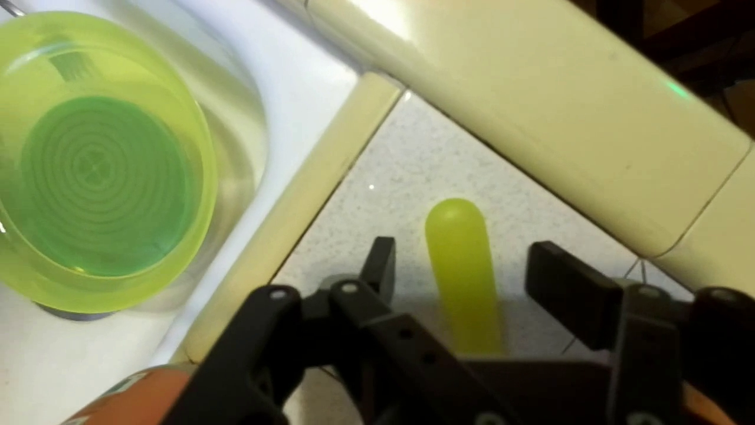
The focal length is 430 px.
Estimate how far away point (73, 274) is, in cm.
29.8
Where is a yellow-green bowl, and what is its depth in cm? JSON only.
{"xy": [200, 195], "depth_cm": 28.8}
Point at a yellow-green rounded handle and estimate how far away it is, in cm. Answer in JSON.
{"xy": [462, 265], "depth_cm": 16.3}
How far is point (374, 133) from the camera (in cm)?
16.3
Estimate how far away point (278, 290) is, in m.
0.117
